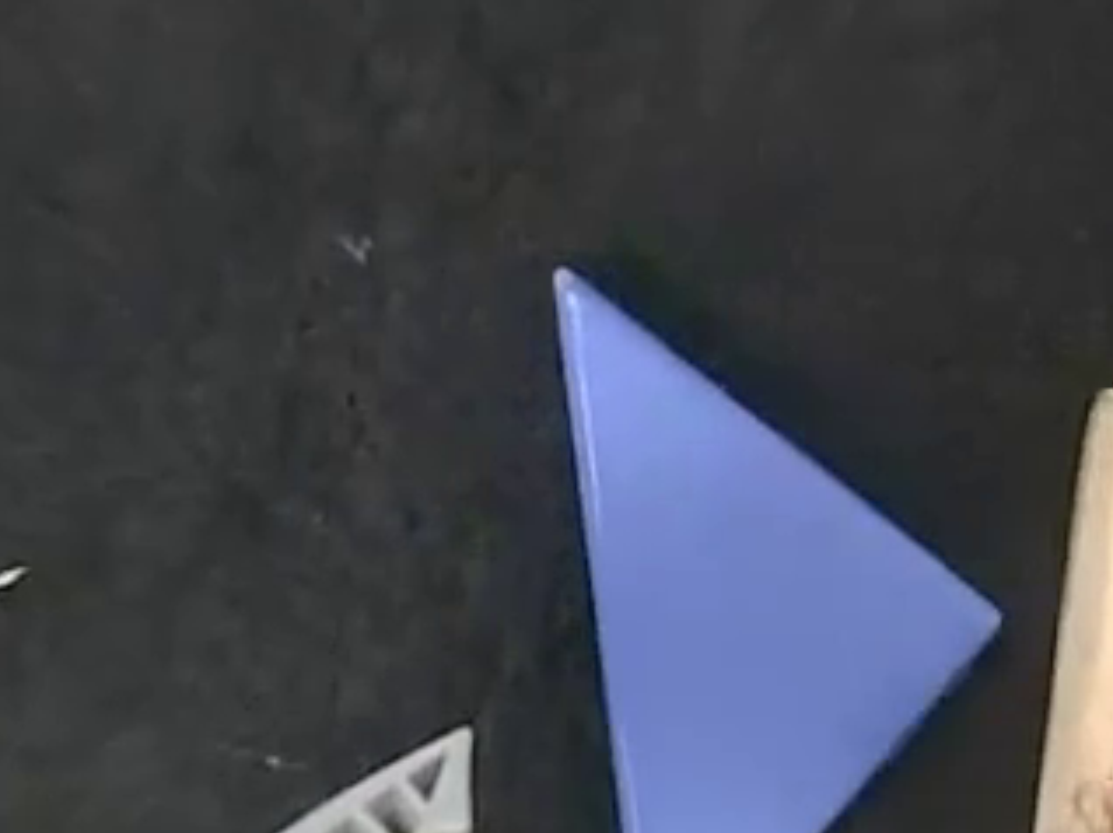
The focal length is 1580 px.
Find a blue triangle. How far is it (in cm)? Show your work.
Location: (785, 635)
Edge pixels: (601, 645), (976, 598)
Size in pixels = sqrt((976 - 601)**2 + (645 - 598)**2) = 378 px
Actual size ~ 3.1 cm
Distance from the camera = focal length * actual size / size in pixels = 1580 * 3.1 / 378 = 13.0 cm
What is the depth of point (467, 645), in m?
0.139
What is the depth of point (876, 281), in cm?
13.4
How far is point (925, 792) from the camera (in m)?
0.143
